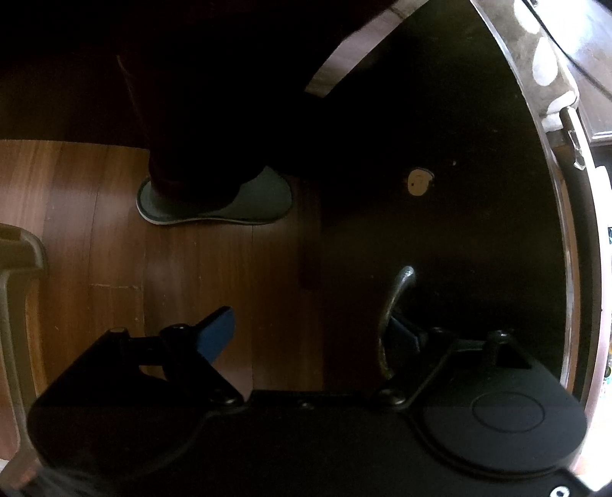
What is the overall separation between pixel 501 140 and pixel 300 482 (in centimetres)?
30.6

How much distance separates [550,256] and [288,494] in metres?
0.255

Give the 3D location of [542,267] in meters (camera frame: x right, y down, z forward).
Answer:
(0.200, 0.014, 0.183)

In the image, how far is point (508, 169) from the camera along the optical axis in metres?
0.217

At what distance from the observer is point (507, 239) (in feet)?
0.717

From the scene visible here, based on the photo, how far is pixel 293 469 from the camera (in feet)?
0.122

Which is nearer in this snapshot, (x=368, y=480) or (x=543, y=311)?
(x=368, y=480)

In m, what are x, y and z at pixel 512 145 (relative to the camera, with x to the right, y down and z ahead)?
(0.197, -0.102, 0.211)

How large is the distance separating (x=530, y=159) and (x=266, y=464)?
0.291 metres

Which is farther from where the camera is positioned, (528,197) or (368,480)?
(528,197)

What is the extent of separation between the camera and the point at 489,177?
237mm

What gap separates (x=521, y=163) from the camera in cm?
20.4

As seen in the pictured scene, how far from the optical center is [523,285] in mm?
199

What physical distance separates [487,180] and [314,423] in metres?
0.279

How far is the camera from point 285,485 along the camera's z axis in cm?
3.4

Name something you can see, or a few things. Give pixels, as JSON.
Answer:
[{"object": "wooden floor", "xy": [95, 229]}]

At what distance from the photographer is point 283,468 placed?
1.47 inches
